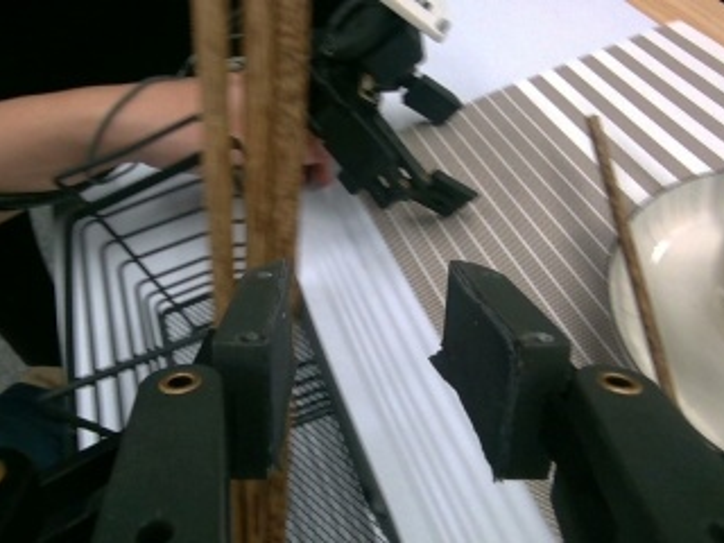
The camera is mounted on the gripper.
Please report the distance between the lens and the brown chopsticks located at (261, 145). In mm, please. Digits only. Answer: 113
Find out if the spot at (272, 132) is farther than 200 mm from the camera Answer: Nope.
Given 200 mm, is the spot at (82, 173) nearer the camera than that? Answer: Nope.
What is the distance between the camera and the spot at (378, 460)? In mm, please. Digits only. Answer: 252
